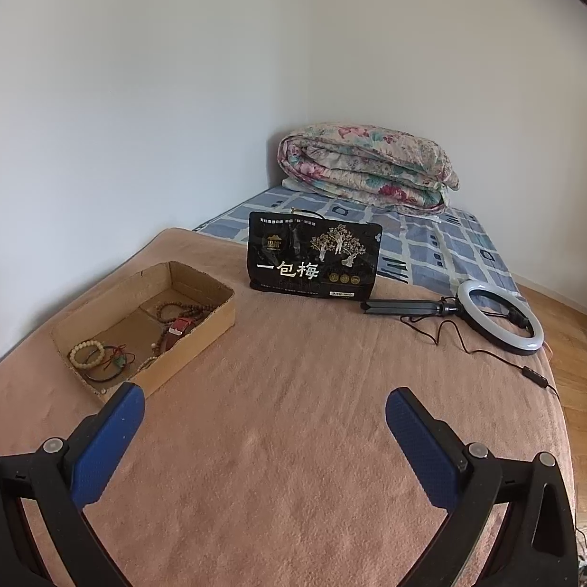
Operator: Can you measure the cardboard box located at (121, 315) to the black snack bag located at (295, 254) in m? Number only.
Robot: 0.325
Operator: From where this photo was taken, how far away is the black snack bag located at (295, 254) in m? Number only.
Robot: 0.516
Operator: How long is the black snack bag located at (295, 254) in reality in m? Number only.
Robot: 0.235
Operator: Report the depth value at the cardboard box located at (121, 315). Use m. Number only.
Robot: 0.462
